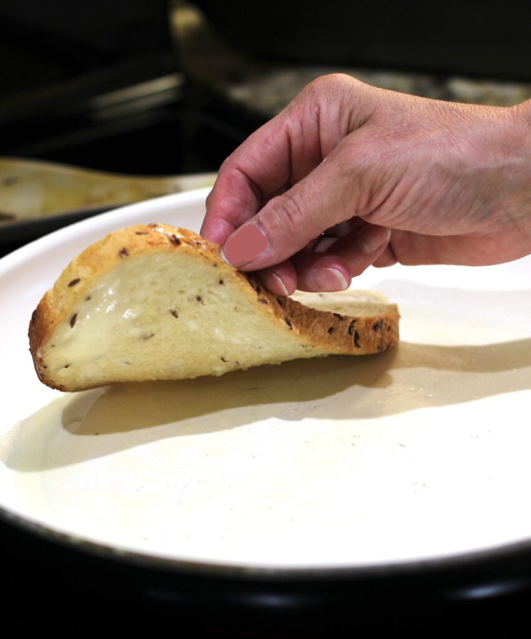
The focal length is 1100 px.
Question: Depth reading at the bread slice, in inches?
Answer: roughly 14.2 inches

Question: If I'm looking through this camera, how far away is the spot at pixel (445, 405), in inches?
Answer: roughly 14.7 inches

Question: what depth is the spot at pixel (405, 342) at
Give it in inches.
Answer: roughly 16.0 inches

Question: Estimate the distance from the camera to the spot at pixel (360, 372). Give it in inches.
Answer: roughly 15.5 inches

